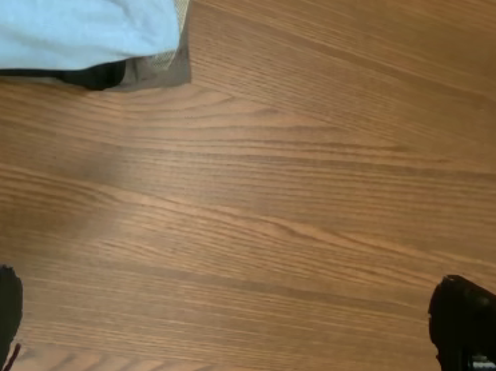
- how much to nudge the hand left or right for the grey garment at (163, 70)
A. 6.0 centimetres to the right
B. 6.0 centimetres to the left
- B. 6.0 centimetres to the left
